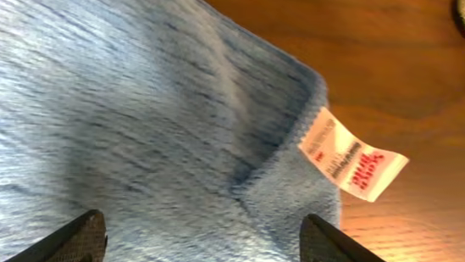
Vertical direction in the photo, the cloth @ (122, 108) to the white tag: down.
The cloth @ (122, 108) is placed, relative to the white tag, to the left in this shot.
